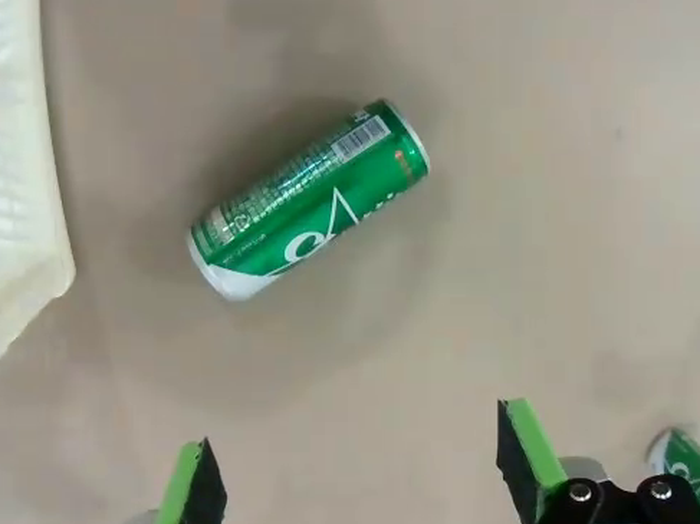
From the viewpoint of this photo, the spot at <117, 335> is 31.7 cm away.
The range from the camera to the can at <311, 201> is 26.1 cm.
Between the spot at <608, 12> and the spot at <694, 389>, the lens is nearest to the spot at <608, 12>.
From where the picture was taken, the spot at <98, 36> is about 26.1 cm away.
The range from the camera to the spot at <286, 475> is 37.2 cm.
The can at <311, 201> and the spot at <286, 475> sit about 22.4 cm from each other.
For the spot at <548, 343> versus the spot at <335, 0>, closer to the camera is the spot at <335, 0>.
The distance of the spot at <117, 335> from the spot at <98, 36> is about 18.9 cm.
